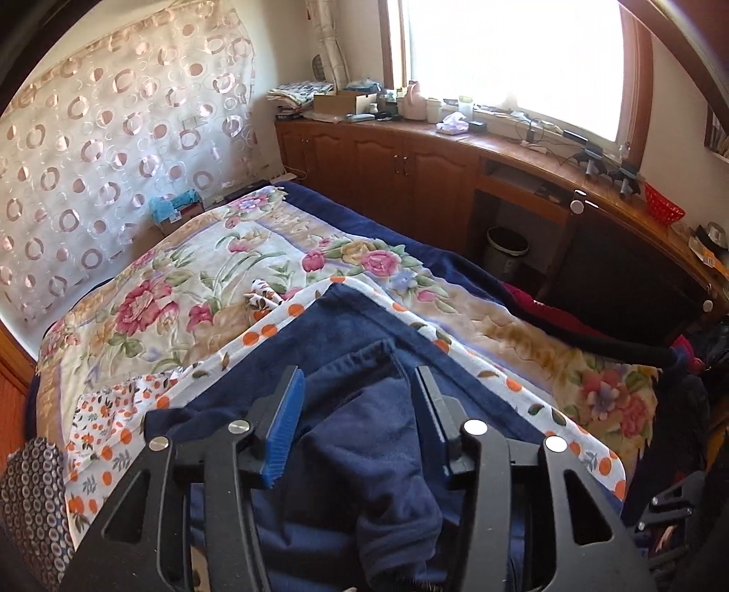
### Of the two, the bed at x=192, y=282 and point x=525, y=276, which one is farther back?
Point x=525, y=276

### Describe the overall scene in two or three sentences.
This is an indoor room seen past dark gripper jaws, with a bed covered in floral bedding and a dark blue garment or cloth laid on top. A long wooden counter holding assorted items runs along the far side and the right. Daylight comes in from above the counter, and a pale sheet with a circle pattern hangs on the left.

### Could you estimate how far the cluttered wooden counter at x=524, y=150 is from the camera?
Roughly 91.2 centimeters

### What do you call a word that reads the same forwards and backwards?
A word that reads the same in both directions is called a palindrome.

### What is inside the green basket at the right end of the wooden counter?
The basket at the right end of the counter is red, not green.

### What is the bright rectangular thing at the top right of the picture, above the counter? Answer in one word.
Window

